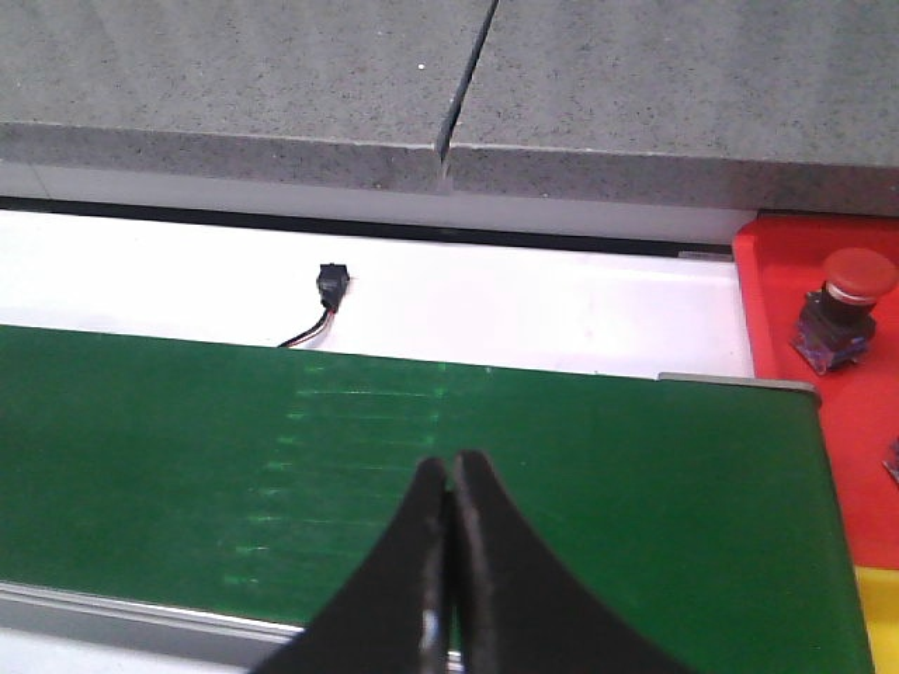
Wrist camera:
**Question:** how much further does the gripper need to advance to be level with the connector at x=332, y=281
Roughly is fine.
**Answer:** 0.38 metres

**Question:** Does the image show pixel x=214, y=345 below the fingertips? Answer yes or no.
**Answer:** no

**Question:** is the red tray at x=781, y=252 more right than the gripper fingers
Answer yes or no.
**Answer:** yes

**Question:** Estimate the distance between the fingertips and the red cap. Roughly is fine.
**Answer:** 0.36 metres

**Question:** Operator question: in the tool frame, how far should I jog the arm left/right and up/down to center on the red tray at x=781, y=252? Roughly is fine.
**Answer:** 0.23 metres to the right, 0.06 metres down

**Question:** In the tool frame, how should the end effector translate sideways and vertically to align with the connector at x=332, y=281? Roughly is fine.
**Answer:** 0.09 metres to the left, 0.08 metres down

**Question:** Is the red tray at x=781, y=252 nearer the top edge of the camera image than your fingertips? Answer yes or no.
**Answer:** yes

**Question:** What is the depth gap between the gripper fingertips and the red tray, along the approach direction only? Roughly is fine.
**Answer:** 0.38 metres

